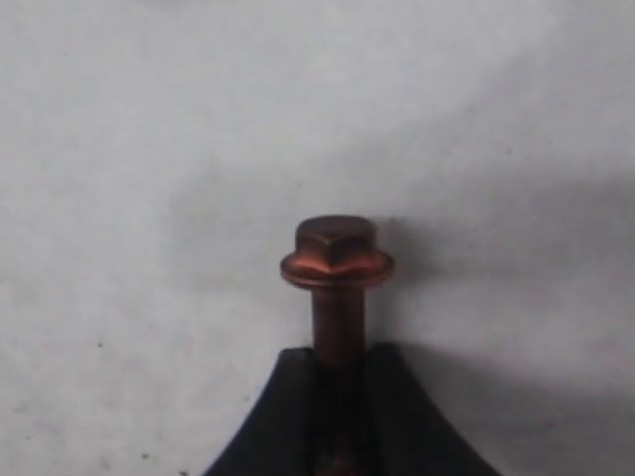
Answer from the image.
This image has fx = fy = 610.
**is the camera less than 0.16 meters away from the point at (199,386)
1: Yes 2: No**
1

**Please report the distance between the lens and the point at (194,117).
1: 0.12 meters 2: 0.20 meters 3: 0.54 meters 4: 0.33 meters**
1

**Where along the depth axis is the point at (211,135), counting from the camera?
1: 0.12 meters 2: 0.06 meters 3: 0.02 meters 4: 0.03 meters**
1

**Tell me the distance between the camera and the point at (392,148).
1: 0.11 meters 2: 0.16 meters**
1

**I'd like the distance from the camera to the point at (548,170).
1: 0.24 meters 2: 0.16 meters 3: 0.10 meters**
3

